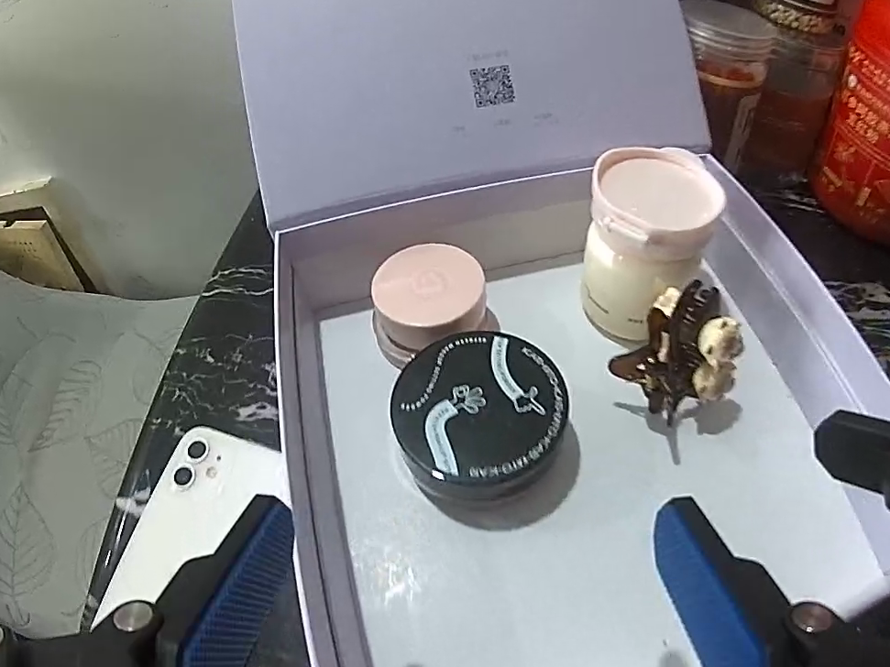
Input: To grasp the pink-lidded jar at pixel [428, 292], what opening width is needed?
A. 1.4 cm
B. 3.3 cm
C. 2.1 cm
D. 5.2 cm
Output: D. 5.2 cm
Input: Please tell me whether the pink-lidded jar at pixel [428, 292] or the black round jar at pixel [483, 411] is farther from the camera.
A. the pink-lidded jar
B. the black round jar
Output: A. the pink-lidded jar
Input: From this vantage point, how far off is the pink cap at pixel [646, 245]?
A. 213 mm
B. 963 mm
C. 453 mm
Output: A. 213 mm
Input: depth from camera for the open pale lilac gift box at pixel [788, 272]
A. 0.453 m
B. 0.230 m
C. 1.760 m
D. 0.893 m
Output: B. 0.230 m
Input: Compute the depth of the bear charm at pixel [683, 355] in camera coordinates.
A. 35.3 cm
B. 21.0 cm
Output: B. 21.0 cm
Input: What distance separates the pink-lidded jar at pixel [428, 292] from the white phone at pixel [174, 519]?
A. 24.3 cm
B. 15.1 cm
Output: B. 15.1 cm
